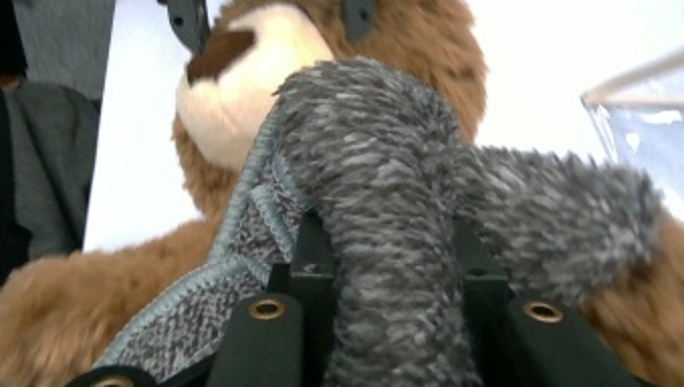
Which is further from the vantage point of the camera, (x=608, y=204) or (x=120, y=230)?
(x=120, y=230)

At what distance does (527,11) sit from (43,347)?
38.3cm

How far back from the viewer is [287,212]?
0.308ft

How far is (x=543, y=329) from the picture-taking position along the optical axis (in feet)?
0.210

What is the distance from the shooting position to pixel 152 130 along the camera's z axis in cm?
23.8

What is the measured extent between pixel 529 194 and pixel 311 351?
0.184 ft

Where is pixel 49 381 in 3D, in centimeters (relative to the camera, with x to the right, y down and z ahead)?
(-8.5, 5.5, 12.3)

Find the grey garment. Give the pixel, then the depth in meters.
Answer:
[392,186], 0.081 meters

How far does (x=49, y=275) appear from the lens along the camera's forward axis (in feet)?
0.449

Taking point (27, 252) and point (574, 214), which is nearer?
point (574, 214)

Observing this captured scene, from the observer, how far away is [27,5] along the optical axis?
3.702 feet

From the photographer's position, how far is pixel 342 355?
6.8 centimetres

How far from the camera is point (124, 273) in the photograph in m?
0.145

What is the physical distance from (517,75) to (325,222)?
0.282 meters

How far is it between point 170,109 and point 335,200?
19.6 cm

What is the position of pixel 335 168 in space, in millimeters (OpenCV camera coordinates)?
(-1, -5, 84)

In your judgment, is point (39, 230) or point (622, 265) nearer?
point (622, 265)

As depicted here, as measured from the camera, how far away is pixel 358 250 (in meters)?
0.075
